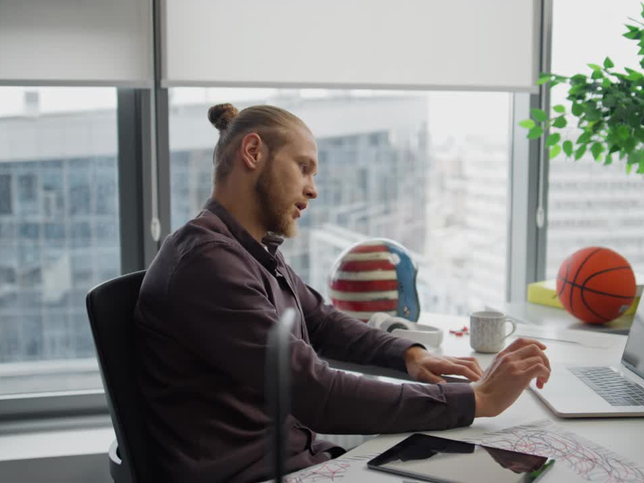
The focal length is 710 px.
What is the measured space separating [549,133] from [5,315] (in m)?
2.14

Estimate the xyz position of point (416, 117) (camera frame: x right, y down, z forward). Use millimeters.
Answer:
(367, -481, 2733)

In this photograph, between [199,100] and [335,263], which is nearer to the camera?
[335,263]

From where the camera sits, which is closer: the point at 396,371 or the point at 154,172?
the point at 396,371

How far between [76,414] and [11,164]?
2.98ft

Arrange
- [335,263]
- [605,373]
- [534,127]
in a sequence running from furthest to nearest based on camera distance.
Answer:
1. [534,127]
2. [335,263]
3. [605,373]

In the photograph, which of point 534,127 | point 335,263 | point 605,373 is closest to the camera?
point 605,373

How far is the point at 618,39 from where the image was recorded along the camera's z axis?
111 inches

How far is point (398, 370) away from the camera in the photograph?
5.13 ft

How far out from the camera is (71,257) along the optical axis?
99.4 inches

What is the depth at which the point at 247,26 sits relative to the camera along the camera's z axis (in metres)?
2.45

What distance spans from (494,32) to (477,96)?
26 cm

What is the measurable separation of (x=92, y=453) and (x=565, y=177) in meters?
2.06

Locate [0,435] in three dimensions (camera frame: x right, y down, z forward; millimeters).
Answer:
(-1100, 664, 2430)

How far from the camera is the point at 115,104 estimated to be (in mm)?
2486

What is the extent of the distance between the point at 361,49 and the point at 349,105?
22cm

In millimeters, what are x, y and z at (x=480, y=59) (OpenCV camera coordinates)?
(591, -679, 2631)

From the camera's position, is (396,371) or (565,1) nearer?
(396,371)

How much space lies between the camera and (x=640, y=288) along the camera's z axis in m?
2.20

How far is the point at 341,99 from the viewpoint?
266cm

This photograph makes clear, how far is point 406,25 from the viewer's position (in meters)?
2.57

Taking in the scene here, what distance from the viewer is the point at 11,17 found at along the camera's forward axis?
2.29m

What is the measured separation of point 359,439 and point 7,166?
1563mm
